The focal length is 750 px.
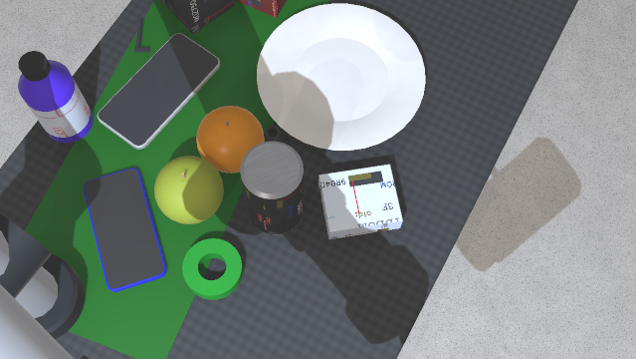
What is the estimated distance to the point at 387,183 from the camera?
87.2 centimetres

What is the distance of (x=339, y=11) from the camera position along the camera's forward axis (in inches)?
38.63

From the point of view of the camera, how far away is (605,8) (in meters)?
1.97

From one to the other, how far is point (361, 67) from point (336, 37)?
0.05m

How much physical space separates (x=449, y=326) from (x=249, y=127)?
0.94 meters

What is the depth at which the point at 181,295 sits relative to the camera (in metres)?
0.84

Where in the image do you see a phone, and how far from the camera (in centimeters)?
[158, 91], 93.6 centimeters

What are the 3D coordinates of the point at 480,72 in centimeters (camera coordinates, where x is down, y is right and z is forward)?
(-13.8, 21.0, 96.7)

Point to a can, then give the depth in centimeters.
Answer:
(273,186), 76.7 centimeters

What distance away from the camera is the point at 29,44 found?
74.55 inches

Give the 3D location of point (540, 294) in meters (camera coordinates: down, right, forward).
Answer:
(0.258, 0.500, 1.666)

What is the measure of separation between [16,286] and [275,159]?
0.28 m

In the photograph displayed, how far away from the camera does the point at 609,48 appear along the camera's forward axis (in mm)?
1923

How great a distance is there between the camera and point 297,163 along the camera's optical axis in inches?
30.64

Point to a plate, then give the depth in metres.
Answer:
[340,77], 0.954 metres

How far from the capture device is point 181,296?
2.765ft

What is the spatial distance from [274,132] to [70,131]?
24.4 centimetres

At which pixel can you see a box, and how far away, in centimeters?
(359, 201), 86.3 centimeters
